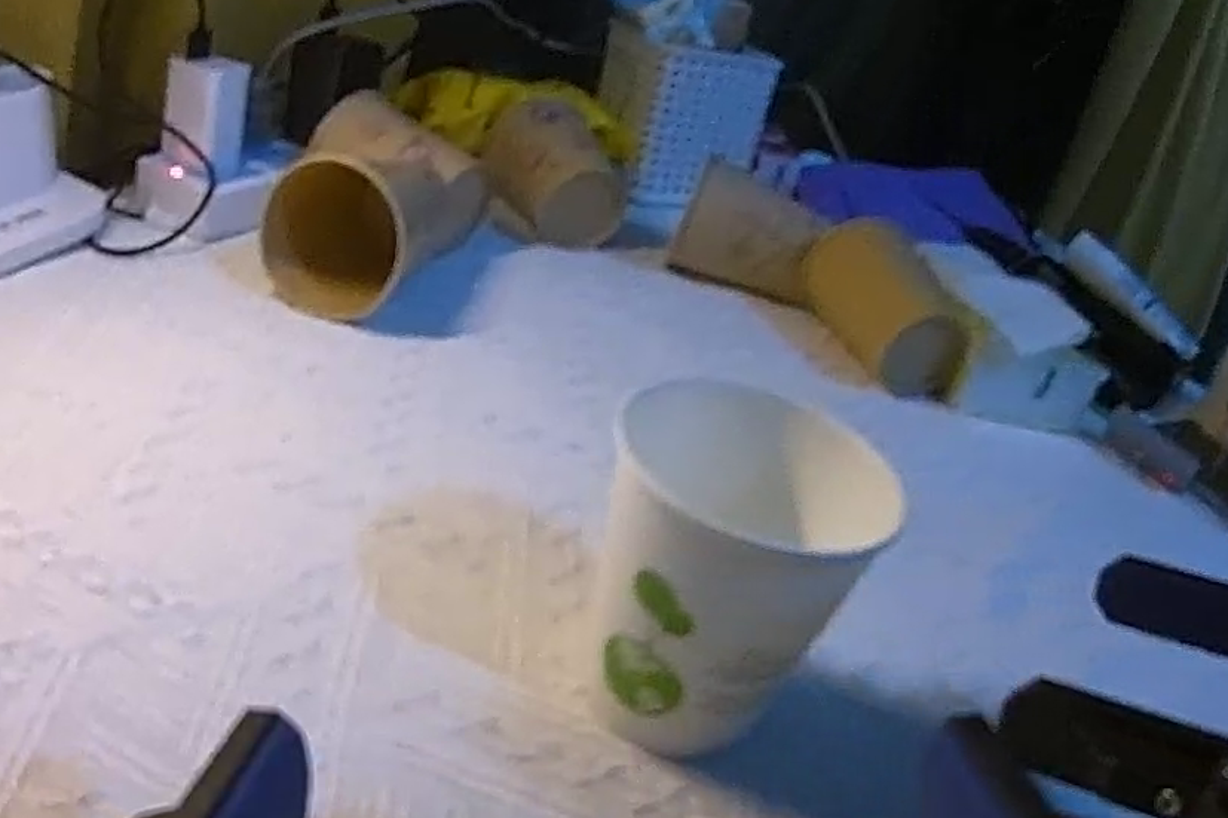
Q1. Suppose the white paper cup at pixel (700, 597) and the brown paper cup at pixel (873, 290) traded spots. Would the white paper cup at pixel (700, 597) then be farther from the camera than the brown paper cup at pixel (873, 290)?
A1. yes

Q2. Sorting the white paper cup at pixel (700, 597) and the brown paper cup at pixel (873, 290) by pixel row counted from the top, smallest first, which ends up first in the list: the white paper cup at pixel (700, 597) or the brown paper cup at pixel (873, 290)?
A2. the brown paper cup

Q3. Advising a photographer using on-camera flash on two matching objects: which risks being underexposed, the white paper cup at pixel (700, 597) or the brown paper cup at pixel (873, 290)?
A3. the brown paper cup

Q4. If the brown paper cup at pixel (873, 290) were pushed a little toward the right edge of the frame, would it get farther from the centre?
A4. yes

